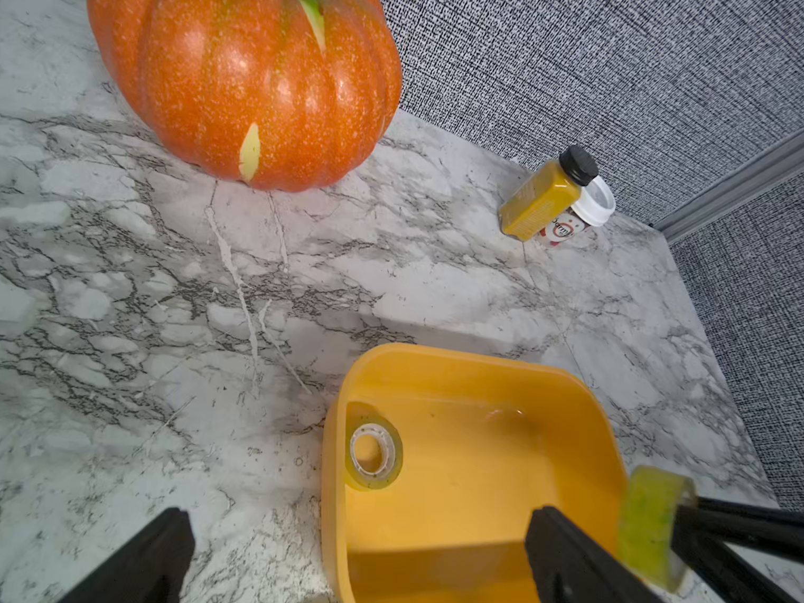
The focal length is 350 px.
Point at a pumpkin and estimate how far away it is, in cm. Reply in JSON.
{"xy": [263, 86], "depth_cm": 21.7}
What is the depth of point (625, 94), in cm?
46.4
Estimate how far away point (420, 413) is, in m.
0.285
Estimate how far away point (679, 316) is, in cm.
52.9
